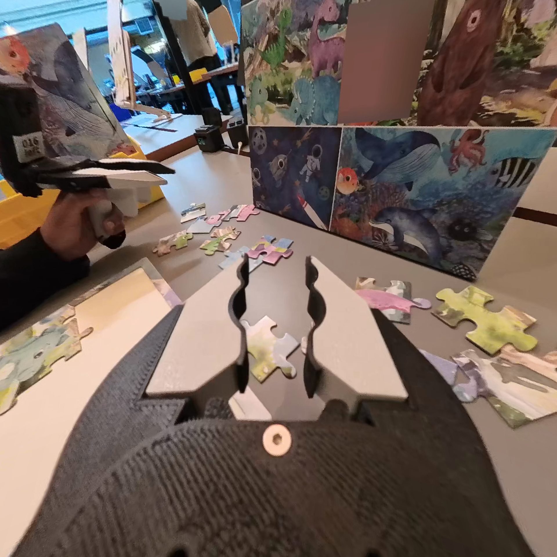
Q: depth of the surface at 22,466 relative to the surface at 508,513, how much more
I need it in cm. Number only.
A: 14
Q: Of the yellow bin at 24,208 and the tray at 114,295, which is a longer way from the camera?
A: yellow bin
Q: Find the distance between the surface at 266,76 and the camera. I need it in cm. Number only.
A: 27
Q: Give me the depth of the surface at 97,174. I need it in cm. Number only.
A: 28
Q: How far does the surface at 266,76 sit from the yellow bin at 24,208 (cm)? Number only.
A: 43
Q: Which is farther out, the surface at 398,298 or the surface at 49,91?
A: surface at 49,91
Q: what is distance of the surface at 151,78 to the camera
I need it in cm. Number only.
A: 402
